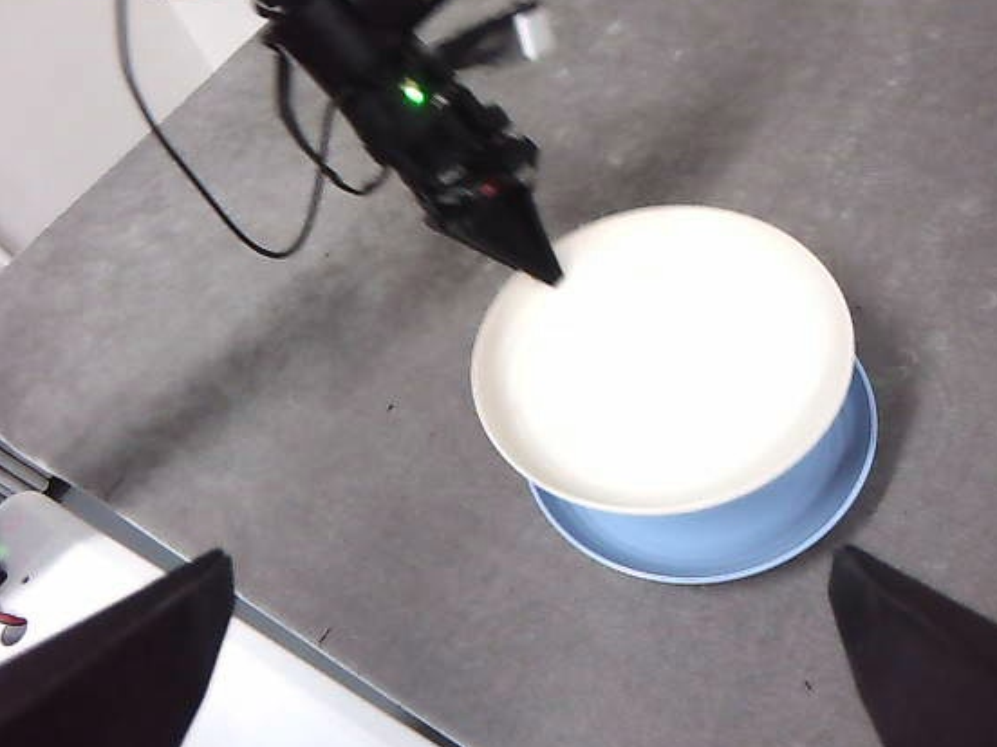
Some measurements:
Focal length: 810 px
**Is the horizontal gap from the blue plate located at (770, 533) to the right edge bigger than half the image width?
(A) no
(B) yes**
A

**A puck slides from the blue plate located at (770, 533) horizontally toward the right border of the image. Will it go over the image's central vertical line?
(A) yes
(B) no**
B

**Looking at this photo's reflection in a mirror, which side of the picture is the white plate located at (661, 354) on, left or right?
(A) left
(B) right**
A

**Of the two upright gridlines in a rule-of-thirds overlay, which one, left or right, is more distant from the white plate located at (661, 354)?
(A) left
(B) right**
A

